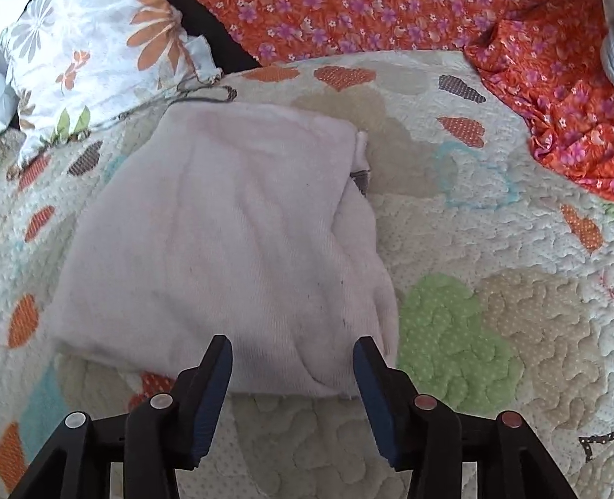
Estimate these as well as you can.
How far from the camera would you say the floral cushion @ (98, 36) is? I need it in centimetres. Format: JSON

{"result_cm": 30.8}

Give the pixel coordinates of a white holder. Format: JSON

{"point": null}

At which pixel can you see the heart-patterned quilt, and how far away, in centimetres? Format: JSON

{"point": [495, 343], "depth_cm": 15.7}

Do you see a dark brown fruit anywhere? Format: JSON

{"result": false}

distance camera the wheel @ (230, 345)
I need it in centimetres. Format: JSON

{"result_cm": null}

